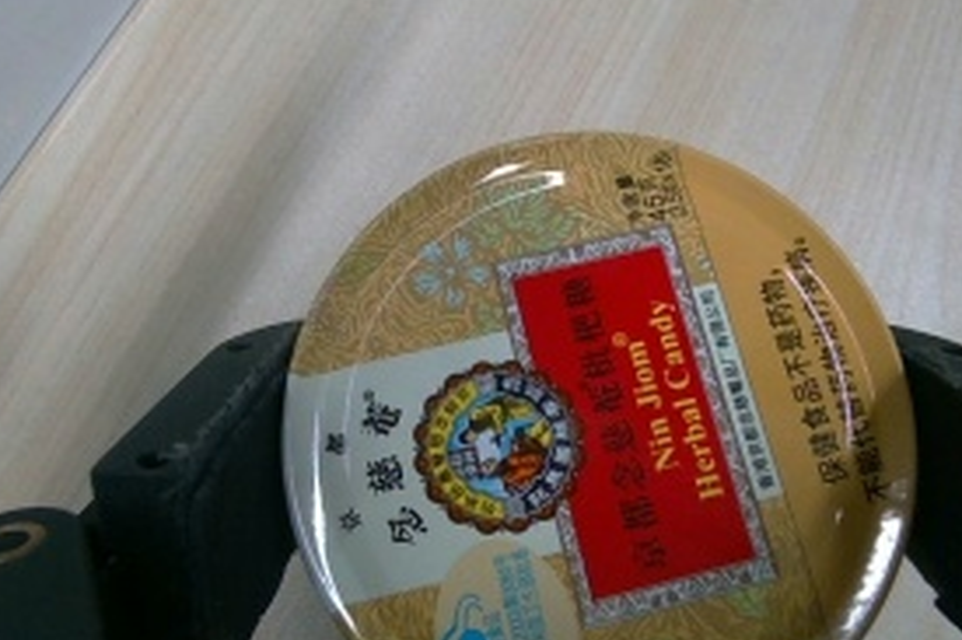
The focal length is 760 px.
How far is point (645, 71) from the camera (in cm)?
14.4
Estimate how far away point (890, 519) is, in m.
0.079
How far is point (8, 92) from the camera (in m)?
0.136
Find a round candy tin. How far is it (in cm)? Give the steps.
Position in the image: (603, 421)
Opposite edges: (288, 435), (911, 435)
Apparent size = 911 − 288 = 623 px
Actual size ≈ 6.6 cm
Distance = focal length × actual size ÷ apparent size = 760 × 6.6 ÷ 623 = 8.1 cm
